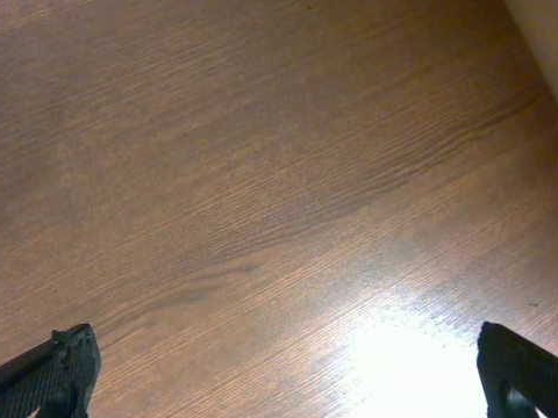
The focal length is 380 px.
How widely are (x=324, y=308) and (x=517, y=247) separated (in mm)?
211

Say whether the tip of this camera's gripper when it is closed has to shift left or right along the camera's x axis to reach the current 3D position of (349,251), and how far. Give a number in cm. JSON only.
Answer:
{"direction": "right", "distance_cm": 6.5}

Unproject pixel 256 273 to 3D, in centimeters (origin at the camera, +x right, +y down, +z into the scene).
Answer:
(-2.0, 5.6, 33.0)

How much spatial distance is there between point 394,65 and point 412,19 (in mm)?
57

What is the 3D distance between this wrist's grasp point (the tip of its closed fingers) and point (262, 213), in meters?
0.243

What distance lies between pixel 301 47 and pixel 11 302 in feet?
1.088

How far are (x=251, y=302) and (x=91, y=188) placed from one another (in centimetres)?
16.5

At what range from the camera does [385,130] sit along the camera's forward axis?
36.6cm

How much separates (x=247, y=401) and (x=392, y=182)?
235mm

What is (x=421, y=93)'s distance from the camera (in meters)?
0.377

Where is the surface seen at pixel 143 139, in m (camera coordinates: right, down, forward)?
(-0.116, -0.059, 0.324)

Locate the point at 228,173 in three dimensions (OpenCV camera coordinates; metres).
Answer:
(-0.045, -0.031, 0.334)

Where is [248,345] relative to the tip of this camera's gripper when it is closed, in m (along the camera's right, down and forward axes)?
(-0.026, 0.082, 0.227)

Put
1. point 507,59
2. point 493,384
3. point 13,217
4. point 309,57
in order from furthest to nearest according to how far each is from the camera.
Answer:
point 507,59, point 309,57, point 13,217, point 493,384

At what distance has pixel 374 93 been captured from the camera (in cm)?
36.8

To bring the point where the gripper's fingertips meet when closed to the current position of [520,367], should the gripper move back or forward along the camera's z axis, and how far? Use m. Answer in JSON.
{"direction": "back", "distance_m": 0.020}

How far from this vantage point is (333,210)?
348 millimetres

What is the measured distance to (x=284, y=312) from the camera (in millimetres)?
330

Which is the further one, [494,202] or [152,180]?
[494,202]

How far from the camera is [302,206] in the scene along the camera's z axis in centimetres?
34.3

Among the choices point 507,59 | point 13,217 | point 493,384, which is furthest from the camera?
point 507,59

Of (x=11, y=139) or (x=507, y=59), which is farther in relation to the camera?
(x=507, y=59)

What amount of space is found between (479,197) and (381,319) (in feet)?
0.520

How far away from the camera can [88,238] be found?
12.11 inches

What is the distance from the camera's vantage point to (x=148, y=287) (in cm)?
31.2

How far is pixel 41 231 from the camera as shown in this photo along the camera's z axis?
30.2 centimetres
